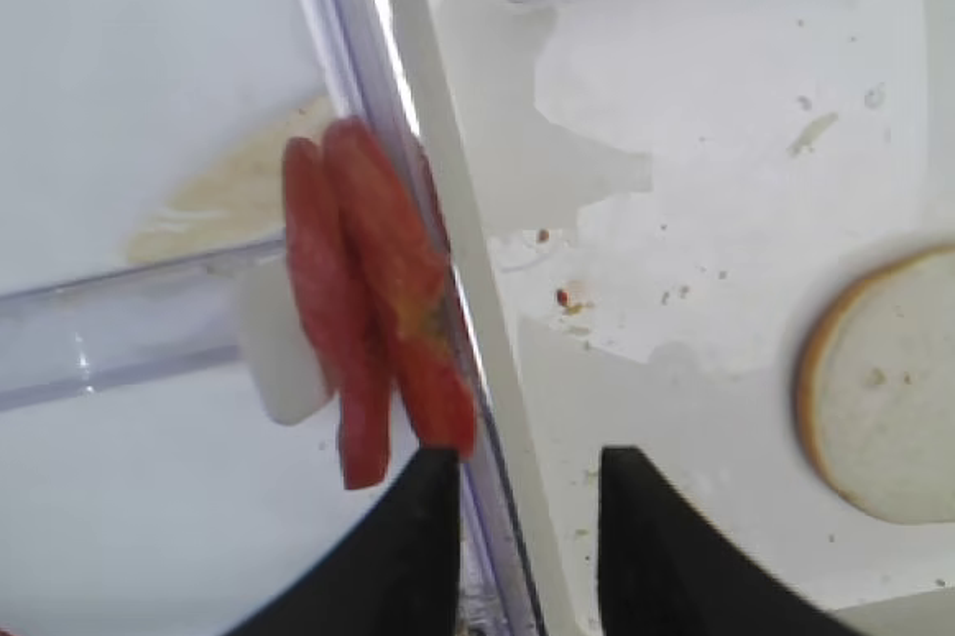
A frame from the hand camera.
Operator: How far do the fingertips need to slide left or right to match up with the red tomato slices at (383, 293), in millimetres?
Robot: left 35
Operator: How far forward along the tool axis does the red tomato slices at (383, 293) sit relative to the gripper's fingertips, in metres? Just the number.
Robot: 0.085
